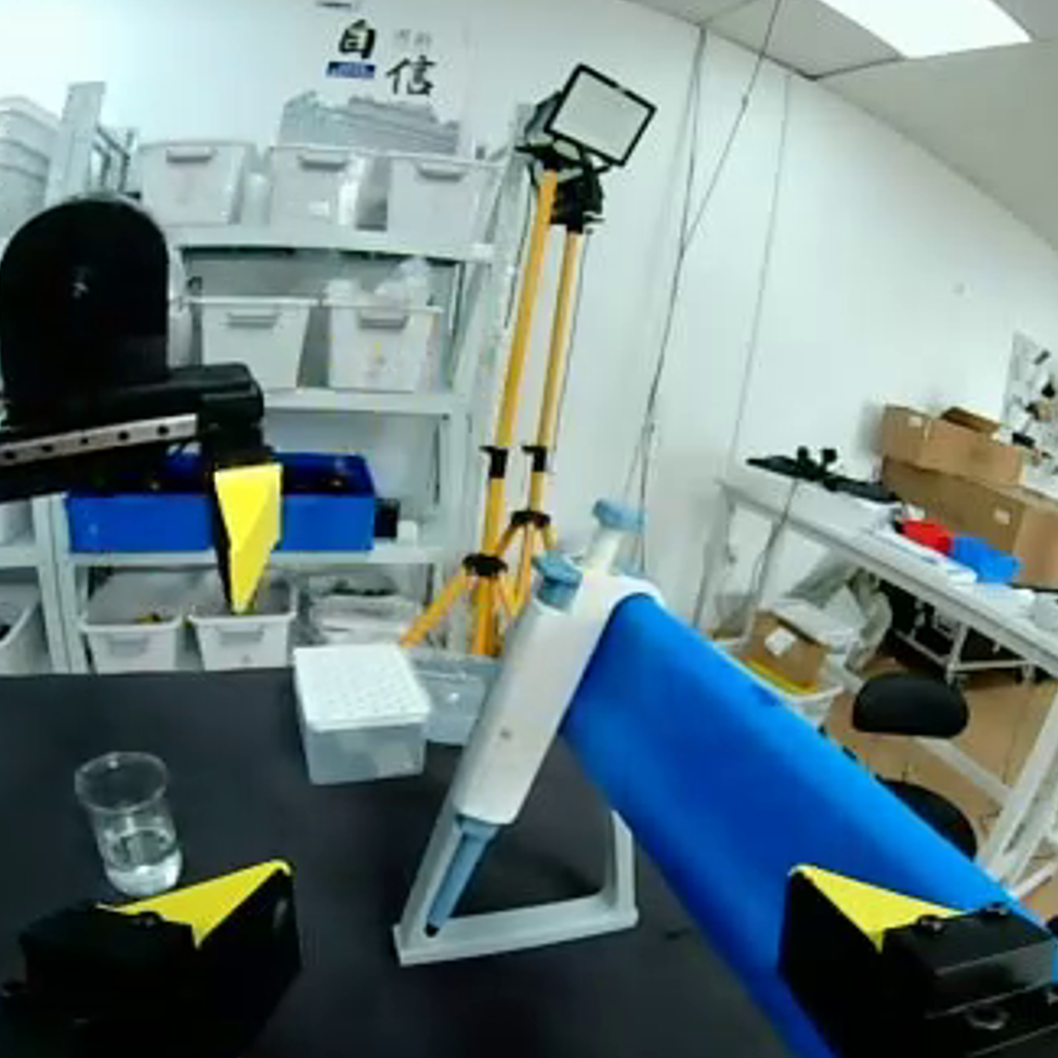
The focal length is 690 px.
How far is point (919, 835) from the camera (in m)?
0.147
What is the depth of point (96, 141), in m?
1.123
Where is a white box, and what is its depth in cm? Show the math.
Pixel: (359, 695)
Endpoints: (300, 717), (427, 708)
Size in pixels = sqrt((427 - 300)^2 + (717 - 708)^2) = 127 px
Physical size ≈ 10.6 cm
Distance from the camera = focal length * physical size / size in pixels = 690 * 10.6 / 127 = 57.6 cm
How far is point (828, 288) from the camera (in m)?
2.587
